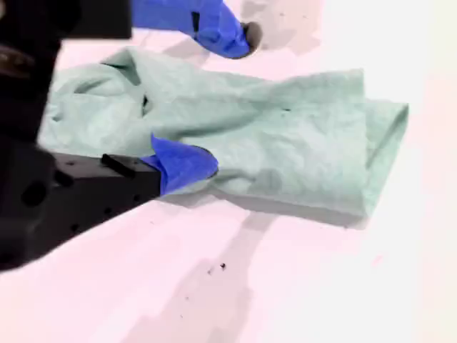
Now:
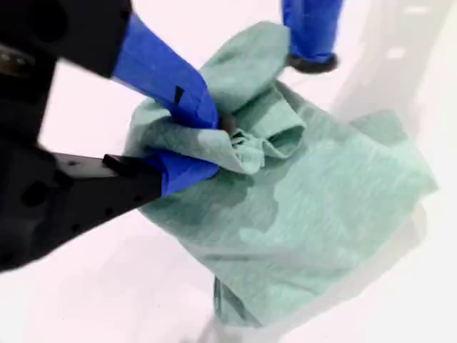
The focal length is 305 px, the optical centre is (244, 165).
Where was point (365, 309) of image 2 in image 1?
[185, 217]
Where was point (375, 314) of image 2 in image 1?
[191, 219]
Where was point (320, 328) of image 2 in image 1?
[150, 241]
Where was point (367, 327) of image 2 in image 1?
[185, 229]
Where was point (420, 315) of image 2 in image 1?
[220, 210]
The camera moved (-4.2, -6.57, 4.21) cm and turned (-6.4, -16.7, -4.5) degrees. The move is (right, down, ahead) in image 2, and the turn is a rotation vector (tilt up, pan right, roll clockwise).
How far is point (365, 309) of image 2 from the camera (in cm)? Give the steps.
Same point in image 1: (185, 217)
Lens distortion: too large to triangulate
Depth by eye ≈ 15.8 cm
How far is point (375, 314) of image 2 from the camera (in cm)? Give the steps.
Same point in image 1: (191, 219)
Lens distortion: too large to triangulate
Depth by eye ≈ 15.5 cm
